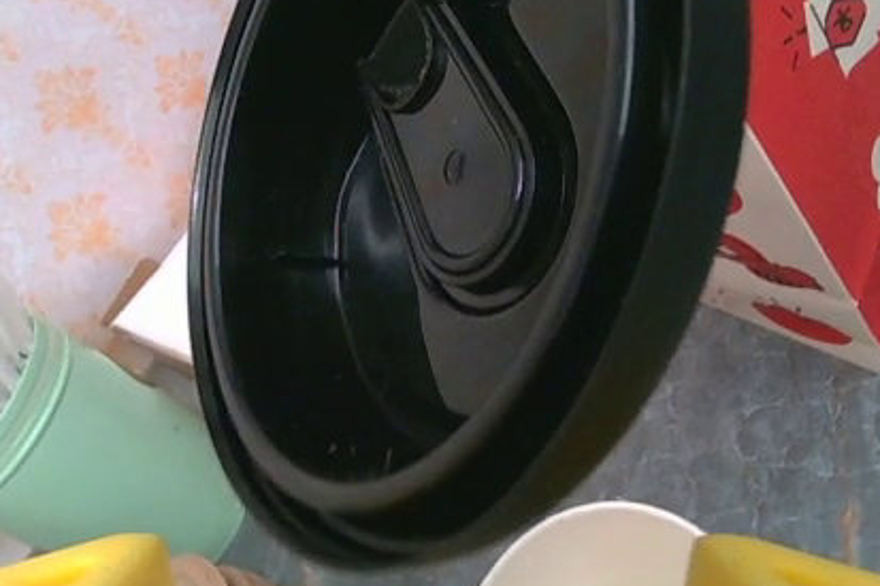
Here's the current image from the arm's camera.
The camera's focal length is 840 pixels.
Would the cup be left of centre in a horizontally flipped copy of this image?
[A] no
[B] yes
[A]
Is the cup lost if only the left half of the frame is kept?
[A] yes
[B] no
[B]
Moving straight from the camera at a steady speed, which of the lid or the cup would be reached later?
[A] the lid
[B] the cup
[B]
